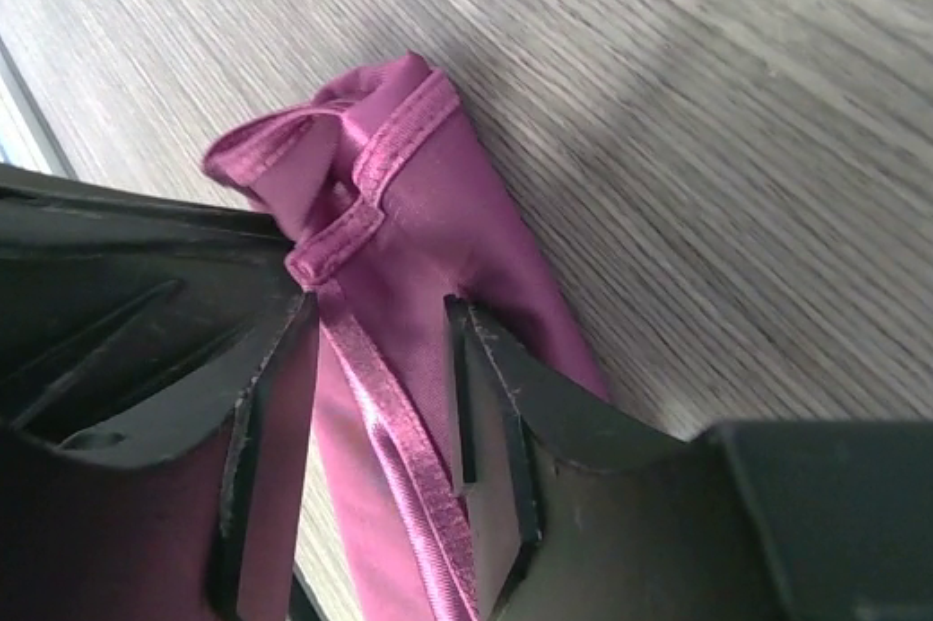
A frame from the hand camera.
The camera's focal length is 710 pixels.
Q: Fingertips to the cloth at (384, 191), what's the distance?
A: 2.7 centimeters
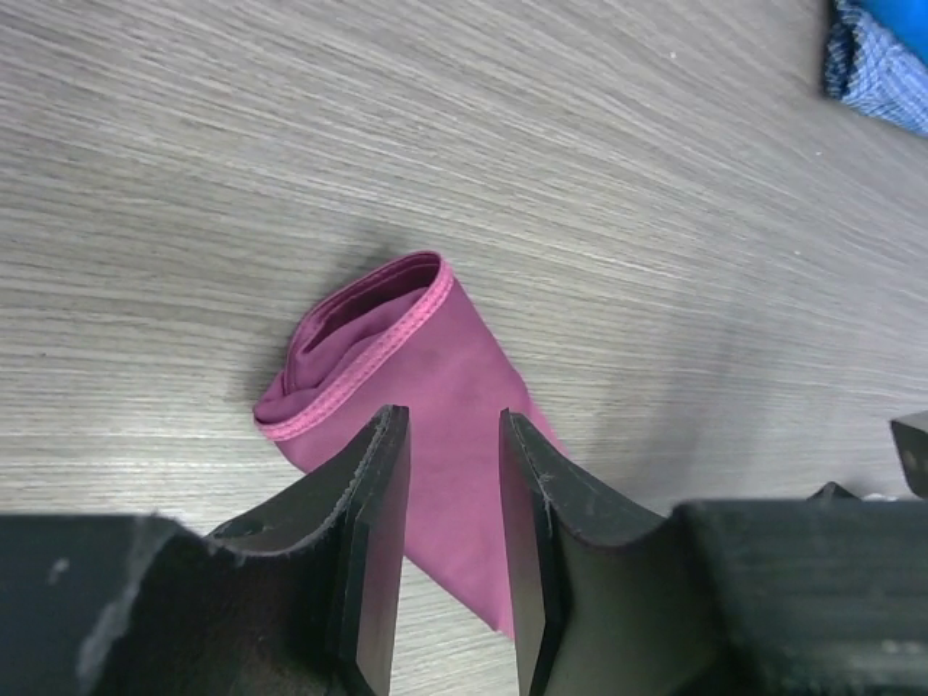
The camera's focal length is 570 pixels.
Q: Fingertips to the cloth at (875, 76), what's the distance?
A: 36.6 centimeters
